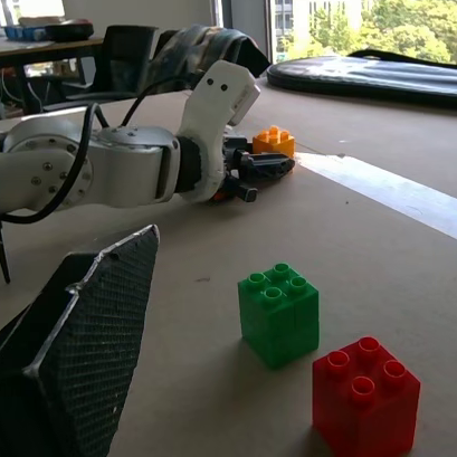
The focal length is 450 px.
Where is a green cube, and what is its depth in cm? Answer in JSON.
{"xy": [278, 301], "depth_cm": 21.3}
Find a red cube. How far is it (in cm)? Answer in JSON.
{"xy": [365, 394], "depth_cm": 15.7}
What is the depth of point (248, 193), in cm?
38.2
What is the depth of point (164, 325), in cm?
25.3
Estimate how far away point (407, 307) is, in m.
0.259
